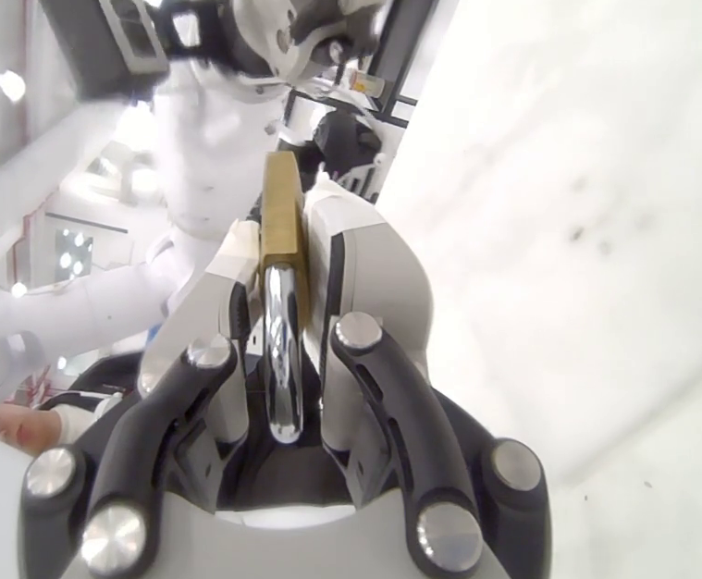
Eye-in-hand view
Need the farther of the point at [112, 233] and the point at [172, 440] from the camera.
Answer: the point at [112, 233]
hey which is further back, the point at [551, 384] or the point at [649, 547]
Answer: the point at [551, 384]
Determine whether the point at [21, 53] is located at a distance greater than 3 m from the camera. Return a boolean.
Answer: true
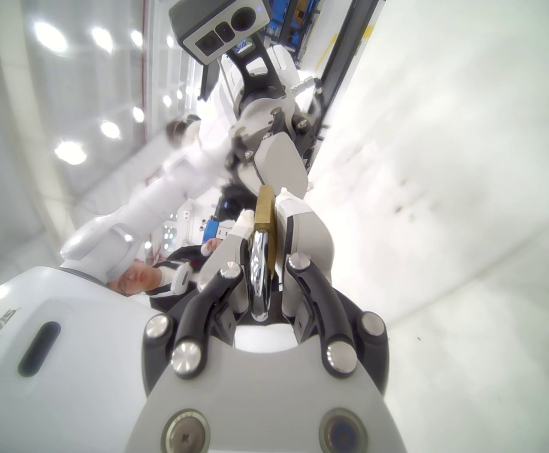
Need the farther of the point at [285, 135] and the point at [145, 97] from the camera.
Answer: the point at [145, 97]
hey which is further back, the point at [153, 23] or the point at [365, 121]
Answer: the point at [153, 23]
Determine whether the point at [360, 422] is located at a distance greater than 0.09 m from the camera. Return a boolean.
Answer: false
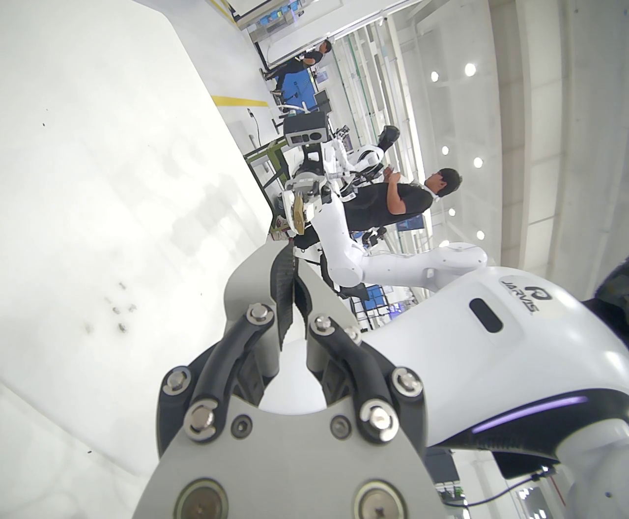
Need the farther of the point at [398, 46] and the point at [285, 174] from the camera.
Answer: the point at [398, 46]
hey which is further back, the point at [435, 117] or the point at [399, 32]
Answer: the point at [435, 117]
Determine whether the point at [414, 167] is located at a distance greater than 10 m from the camera. Return a boolean.
Answer: false
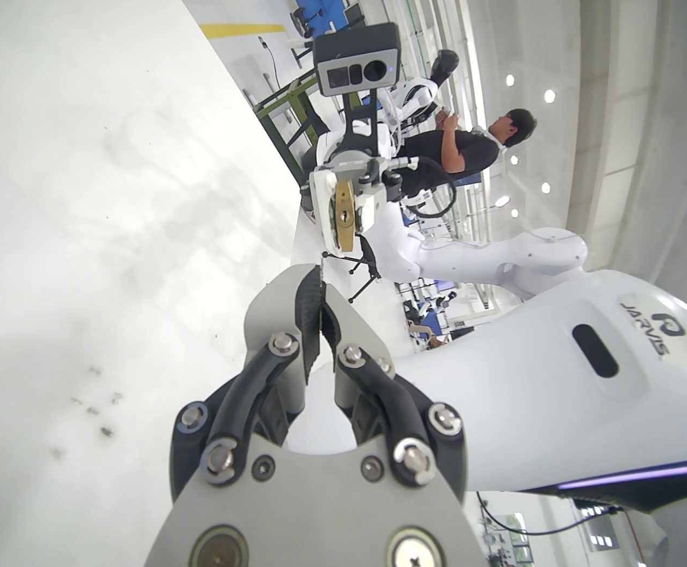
Need the farther of the point at [557, 101] and the point at [275, 152] from the camera.
Answer: the point at [557, 101]
hey which is further back, the point at [543, 332] or the point at [69, 132]
Answer: the point at [543, 332]
Determine whether the point at [464, 244] is located at a distance greater than 0.8 m from the camera. Return a boolean.
Answer: false
